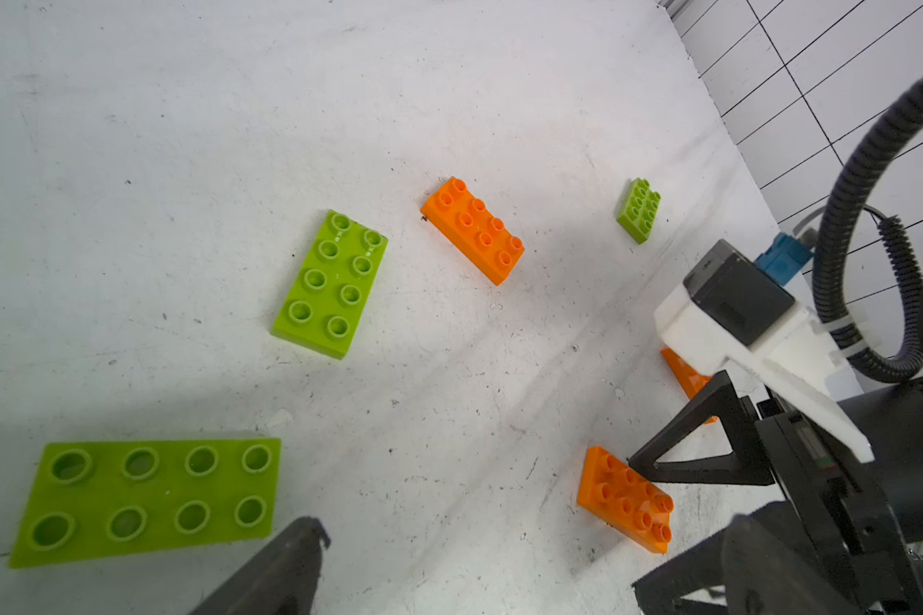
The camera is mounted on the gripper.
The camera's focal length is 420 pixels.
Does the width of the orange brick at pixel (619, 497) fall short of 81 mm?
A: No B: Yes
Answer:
B: Yes
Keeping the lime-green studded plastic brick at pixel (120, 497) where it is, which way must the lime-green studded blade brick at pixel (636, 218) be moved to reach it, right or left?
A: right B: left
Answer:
B: left
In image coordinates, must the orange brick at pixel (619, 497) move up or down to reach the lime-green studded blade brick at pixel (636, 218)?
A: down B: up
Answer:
B: up
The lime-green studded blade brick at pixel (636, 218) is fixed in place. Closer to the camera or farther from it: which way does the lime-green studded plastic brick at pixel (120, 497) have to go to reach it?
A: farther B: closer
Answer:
A: farther
